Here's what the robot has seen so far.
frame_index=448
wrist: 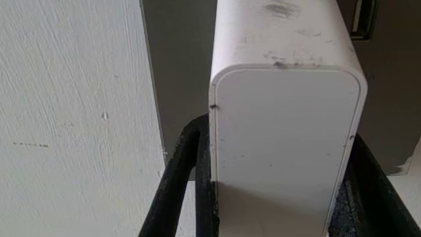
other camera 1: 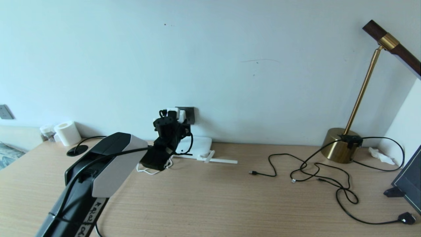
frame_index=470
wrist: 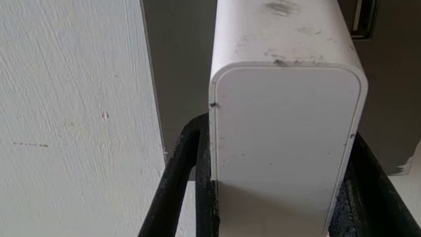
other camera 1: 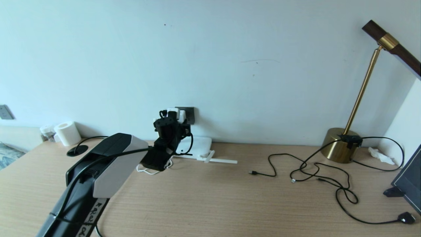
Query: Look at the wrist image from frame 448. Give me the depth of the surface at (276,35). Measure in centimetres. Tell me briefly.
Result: Roughly 9.2 centimeters from the viewpoint.
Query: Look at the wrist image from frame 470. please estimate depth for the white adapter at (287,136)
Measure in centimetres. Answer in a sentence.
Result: That's 9.2 centimeters.
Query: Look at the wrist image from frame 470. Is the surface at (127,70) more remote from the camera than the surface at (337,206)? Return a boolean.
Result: true
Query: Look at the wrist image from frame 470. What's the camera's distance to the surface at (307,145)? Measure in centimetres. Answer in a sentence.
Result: The depth is 9.4 centimeters.
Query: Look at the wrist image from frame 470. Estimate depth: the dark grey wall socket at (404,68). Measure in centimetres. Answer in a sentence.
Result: It's 13.8 centimeters away.
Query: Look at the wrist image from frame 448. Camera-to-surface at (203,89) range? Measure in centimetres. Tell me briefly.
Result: About 14.4 centimeters from the camera.
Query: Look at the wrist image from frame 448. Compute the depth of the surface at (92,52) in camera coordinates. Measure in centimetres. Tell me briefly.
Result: About 15.0 centimeters.
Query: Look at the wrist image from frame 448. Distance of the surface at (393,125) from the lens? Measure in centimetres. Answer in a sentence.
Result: That's 15.2 centimeters.
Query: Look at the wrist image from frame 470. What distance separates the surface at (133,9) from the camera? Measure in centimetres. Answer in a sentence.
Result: The surface at (133,9) sits about 14.0 centimeters away.
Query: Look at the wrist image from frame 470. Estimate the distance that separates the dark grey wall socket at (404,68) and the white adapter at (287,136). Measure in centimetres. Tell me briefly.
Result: Estimated: 6.7 centimeters.
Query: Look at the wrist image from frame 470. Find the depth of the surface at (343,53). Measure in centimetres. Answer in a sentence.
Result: It's about 8.6 centimeters away.
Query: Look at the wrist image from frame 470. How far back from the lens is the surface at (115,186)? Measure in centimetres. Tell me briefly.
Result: 18.9 centimeters or so.
